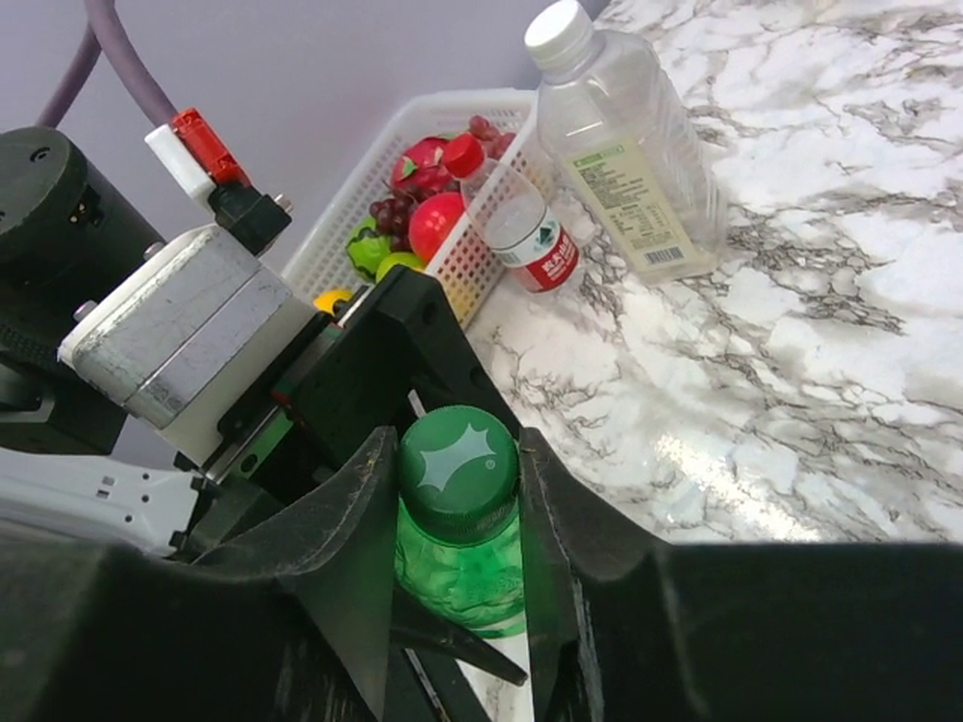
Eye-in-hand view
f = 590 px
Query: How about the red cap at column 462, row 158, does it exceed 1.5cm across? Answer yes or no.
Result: yes
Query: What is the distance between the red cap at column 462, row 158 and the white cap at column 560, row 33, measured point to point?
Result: 128mm
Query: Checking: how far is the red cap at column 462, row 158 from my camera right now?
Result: 450mm
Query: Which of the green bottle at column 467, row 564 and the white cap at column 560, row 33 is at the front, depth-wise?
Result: the green bottle
